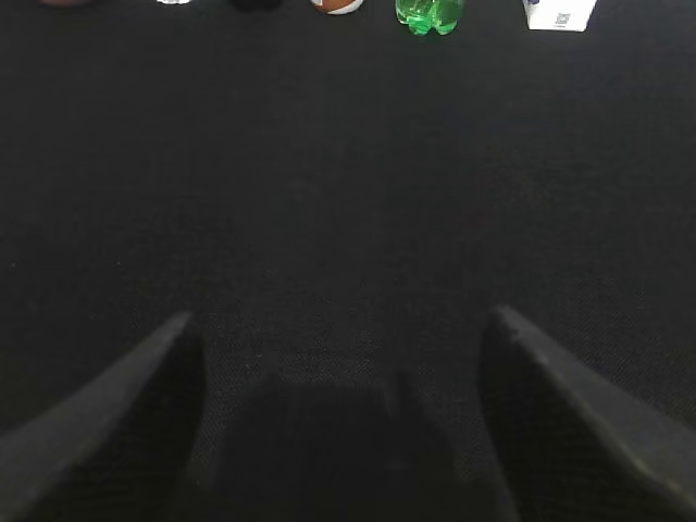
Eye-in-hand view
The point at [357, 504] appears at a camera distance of 175 millimetres.
